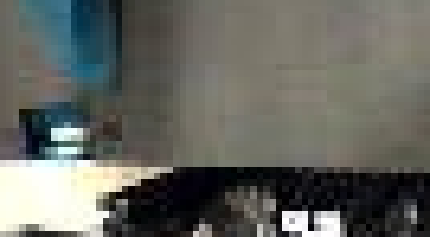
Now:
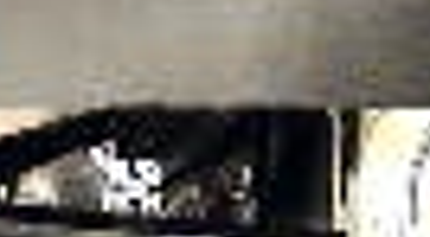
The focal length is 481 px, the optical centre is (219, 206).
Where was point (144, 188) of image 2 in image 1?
out of view
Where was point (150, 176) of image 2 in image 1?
[327, 231]
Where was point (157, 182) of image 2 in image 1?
out of view
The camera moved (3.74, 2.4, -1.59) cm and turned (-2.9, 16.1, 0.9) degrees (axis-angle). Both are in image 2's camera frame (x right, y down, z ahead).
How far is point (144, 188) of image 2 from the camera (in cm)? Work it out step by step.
Match in image 1: out of view, so can't triangulate
Depth ≈ 42.3 cm
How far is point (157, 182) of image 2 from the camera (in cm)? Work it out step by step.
Match in image 1: out of view, so can't triangulate
Depth ≈ 41.5 cm
